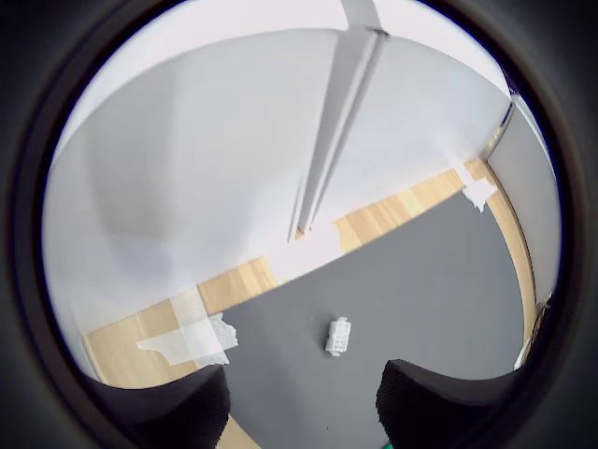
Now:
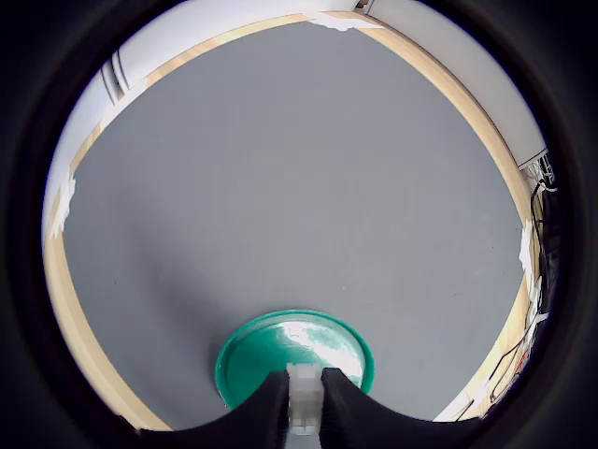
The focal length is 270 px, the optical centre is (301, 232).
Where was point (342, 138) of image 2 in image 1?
[470, 340]
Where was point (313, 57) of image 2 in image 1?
[469, 263]
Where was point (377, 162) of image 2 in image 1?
[477, 349]
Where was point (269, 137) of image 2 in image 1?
[444, 344]
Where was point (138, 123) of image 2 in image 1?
[351, 310]
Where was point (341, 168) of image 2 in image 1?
[465, 357]
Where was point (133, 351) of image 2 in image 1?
out of view
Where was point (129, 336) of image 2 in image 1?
out of view
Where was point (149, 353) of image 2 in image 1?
out of view
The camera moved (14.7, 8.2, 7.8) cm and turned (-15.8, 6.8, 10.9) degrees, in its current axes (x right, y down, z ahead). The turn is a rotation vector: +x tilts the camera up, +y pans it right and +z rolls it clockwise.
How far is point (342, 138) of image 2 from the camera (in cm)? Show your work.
In image 1: (470, 340)
Lens distortion: too large to triangulate
Estimated depth: about 15.5 cm
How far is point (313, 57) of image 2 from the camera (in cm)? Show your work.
In image 1: (469, 263)
Lens distortion: too large to triangulate
Estimated depth: about 17.1 cm
